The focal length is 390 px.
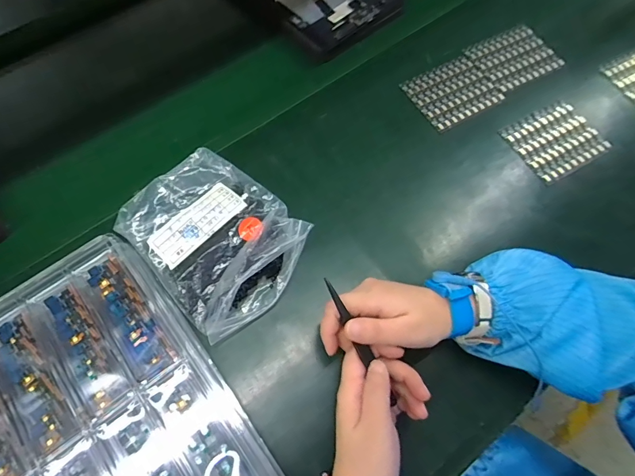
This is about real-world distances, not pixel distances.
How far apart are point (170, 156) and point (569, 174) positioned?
18.34 inches

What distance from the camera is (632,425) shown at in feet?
1.045

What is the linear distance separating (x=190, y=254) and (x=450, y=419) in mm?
279

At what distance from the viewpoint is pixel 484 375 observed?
0.361 metres

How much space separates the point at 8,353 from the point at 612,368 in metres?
0.482

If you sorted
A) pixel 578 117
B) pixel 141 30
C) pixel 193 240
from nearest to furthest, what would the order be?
1. pixel 193 240
2. pixel 578 117
3. pixel 141 30

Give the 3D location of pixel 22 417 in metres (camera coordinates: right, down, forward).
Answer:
(-0.229, 0.139, 0.281)

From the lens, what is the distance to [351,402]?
0.286 metres

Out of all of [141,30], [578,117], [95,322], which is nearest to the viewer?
[95,322]

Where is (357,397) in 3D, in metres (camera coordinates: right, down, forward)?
(0.028, 0.117, 0.286)

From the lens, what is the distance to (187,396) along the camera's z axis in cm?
29.7

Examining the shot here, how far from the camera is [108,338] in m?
0.310

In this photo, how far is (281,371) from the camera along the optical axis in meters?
0.348

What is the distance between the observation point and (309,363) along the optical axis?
35.4cm

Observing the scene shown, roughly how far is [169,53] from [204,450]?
569 mm

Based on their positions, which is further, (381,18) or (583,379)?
(381,18)

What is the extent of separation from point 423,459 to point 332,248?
0.203 metres

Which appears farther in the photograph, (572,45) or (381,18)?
(572,45)

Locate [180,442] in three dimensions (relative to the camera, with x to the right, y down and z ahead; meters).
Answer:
(-0.103, 0.154, 0.283)

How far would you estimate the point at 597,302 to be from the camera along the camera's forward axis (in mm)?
324

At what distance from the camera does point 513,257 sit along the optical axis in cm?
36.1

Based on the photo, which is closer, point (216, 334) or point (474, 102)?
point (216, 334)

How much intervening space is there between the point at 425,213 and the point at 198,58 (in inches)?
17.22
